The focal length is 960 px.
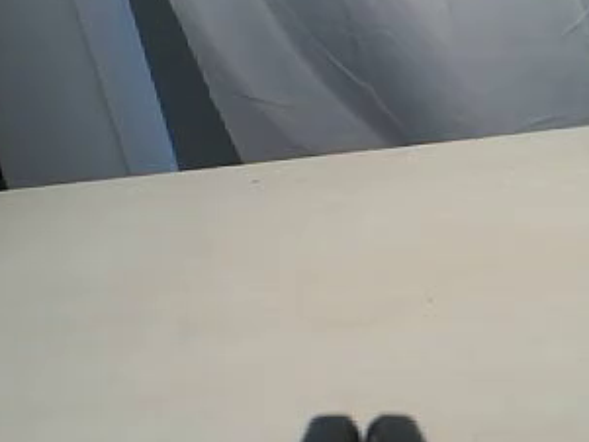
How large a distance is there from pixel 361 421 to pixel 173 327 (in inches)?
5.85

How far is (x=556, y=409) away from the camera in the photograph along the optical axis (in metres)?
0.42

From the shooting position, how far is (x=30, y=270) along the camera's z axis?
64.0 centimetres

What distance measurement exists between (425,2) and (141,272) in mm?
381

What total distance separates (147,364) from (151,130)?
0.64 meters

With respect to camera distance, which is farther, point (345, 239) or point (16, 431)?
point (345, 239)

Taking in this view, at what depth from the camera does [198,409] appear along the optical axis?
0.47 m

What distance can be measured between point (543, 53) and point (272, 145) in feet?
1.07

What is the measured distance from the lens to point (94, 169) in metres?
1.18

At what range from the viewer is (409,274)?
541mm

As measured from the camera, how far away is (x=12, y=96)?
3.771 ft

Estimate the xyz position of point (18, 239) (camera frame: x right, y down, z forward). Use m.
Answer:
(-0.192, 0.013, 0.688)

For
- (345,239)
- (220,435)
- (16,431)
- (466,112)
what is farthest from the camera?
(466,112)

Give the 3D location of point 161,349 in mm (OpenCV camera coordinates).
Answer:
(-71, 69, 525)

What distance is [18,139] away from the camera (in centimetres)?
117.6

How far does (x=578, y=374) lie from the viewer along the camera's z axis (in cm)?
43.5

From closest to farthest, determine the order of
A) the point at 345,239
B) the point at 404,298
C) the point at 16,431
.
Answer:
the point at 16,431 < the point at 404,298 < the point at 345,239

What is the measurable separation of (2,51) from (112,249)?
0.56 meters

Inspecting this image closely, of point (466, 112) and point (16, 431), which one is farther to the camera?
point (466, 112)

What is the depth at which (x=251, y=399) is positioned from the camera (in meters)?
0.47

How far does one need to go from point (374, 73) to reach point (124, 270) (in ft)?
1.29

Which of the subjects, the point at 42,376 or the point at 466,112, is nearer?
the point at 42,376

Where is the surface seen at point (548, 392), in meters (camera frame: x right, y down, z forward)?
(0.115, 0.077, 0.428)
